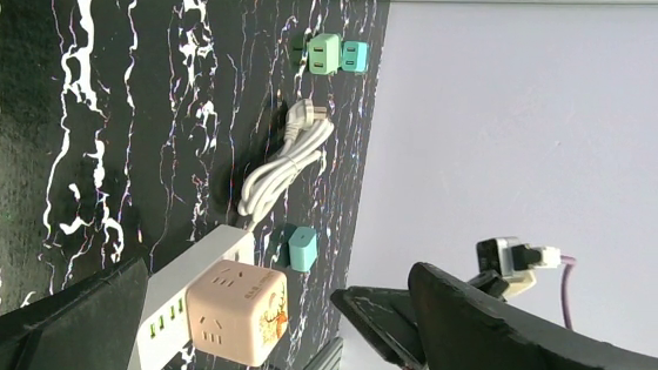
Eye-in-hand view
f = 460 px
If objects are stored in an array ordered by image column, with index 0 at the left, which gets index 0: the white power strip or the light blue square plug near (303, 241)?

the white power strip

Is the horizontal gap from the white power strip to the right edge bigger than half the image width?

yes

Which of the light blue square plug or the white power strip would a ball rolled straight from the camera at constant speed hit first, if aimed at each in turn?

the white power strip

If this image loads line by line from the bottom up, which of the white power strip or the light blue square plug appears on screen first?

the white power strip

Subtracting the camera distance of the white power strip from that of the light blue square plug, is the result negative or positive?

positive

